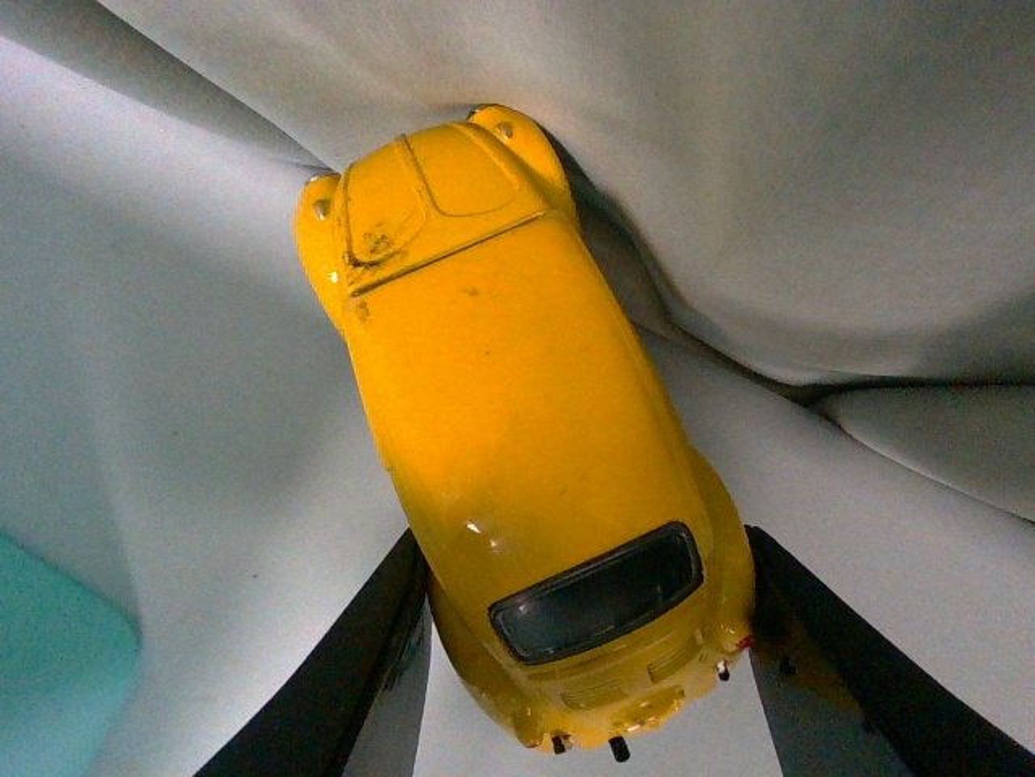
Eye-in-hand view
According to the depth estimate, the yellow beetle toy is 7.3 centimetres from the camera.
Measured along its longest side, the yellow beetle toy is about 8.3 centimetres.
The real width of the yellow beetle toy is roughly 3.4 centimetres.
